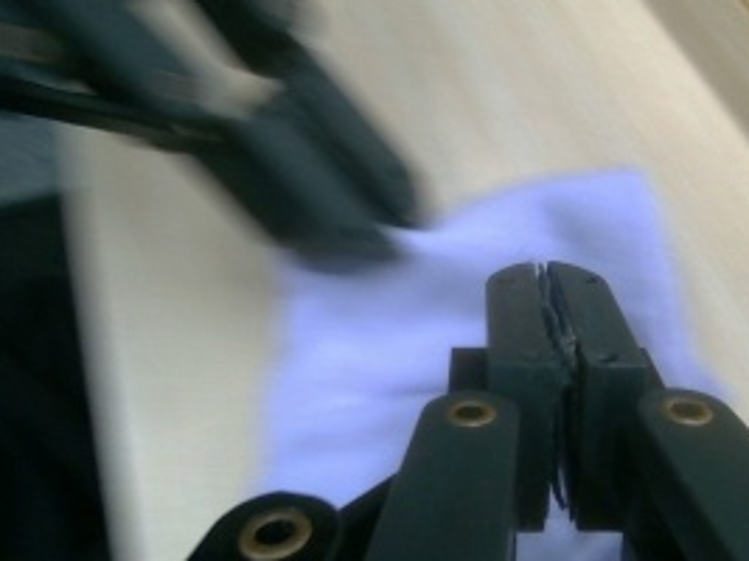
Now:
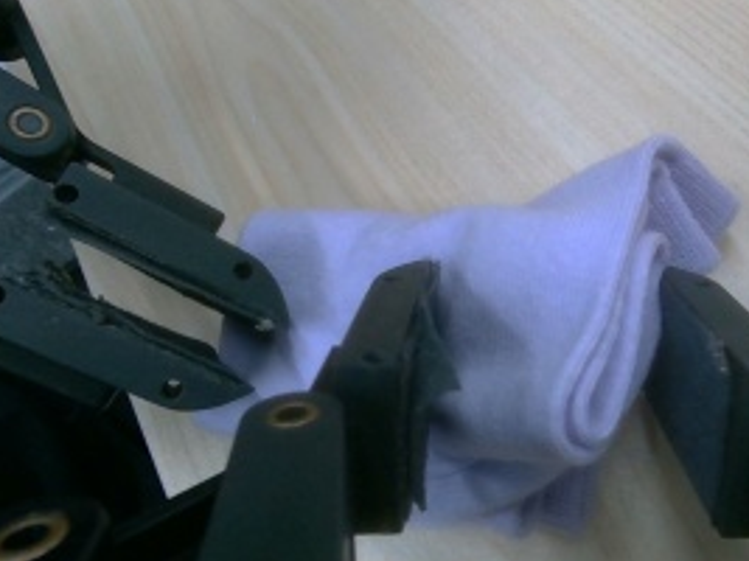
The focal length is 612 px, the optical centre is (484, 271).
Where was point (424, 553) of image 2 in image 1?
out of view
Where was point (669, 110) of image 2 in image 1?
[718, 351]
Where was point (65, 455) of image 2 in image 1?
out of view
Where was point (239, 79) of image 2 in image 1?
hidden
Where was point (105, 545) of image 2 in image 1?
on the gripper
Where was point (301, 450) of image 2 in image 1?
on the gripper
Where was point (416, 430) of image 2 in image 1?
on the gripper
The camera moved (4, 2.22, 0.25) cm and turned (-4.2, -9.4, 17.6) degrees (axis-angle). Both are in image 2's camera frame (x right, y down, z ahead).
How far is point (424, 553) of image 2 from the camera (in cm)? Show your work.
Same point in image 1: out of view, so can't triangulate
Depth by eye ≈ 11.1 cm
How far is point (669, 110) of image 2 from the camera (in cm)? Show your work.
Same point in image 1: (718, 351)
Lens distortion: small
Without the rotation = (718, 351) rotated by (4.2, 9.4, -17.6) degrees = (847, 215)
Parallax in x = 847 − 669 = 178 px
Pixels from centre = 847 − 484 = 363 px
Depth = (focal length × move right − pixels from centre × move ahead) ÷ parallax = (612 × 4 − 363 × 0.25) ÷ 178 = (2448 − 90.75) ÷ 178 = 2357.25 ÷ 178 = 13.2 cm
